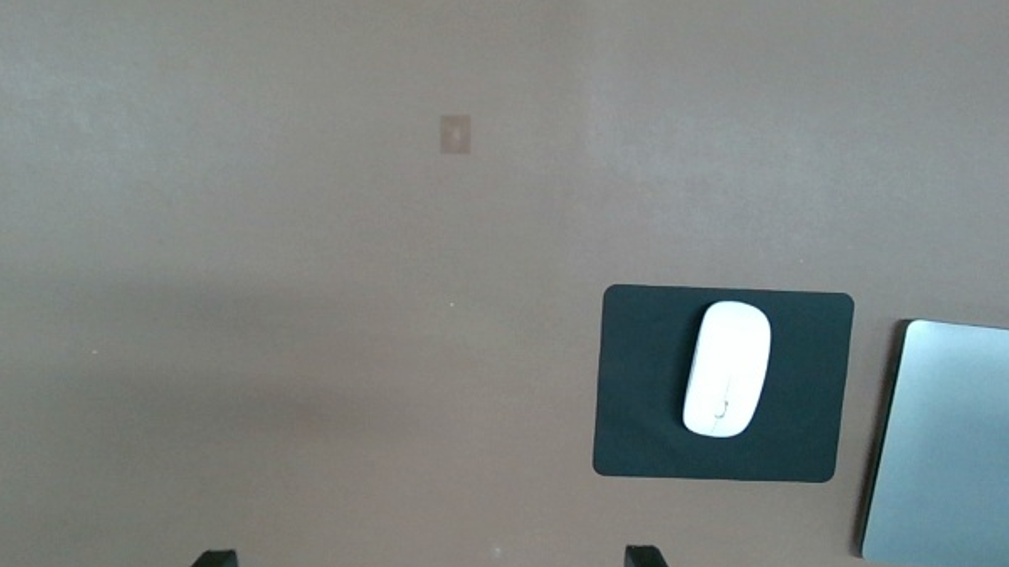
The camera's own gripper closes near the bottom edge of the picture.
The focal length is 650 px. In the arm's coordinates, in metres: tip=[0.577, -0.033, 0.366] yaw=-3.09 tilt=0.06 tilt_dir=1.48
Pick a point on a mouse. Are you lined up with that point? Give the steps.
Mouse: at (725, 370)
Spot straight below the gripper: (467, 321)
Offset right in the picture: about 0.208 m
Offset up in the picture: about -0.043 m
Picture right, in the arm's axes = (cos(yaw), sin(yaw)) = (cos(-3.09), sin(-3.09)) = (-0.999, -0.052)
Picture up, in the arm's axes = (-sin(yaw), cos(yaw)) = (0.052, -0.999)
Move = offset right * picture right + offset up * picture up = 0.208 * (-0.999, -0.052) + (-0.043) * (0.052, -0.999) = (-0.210, 0.032) m
Goal = tip + move = (0.577, -0.033) + (-0.210, 0.032) = (0.367, -0.001) m
Distance to move = sqrt((-0.210)^2 + 0.032^2) = 0.212 m
Lined up (within 0.02 m)? 0.212 >= 0.02, so no
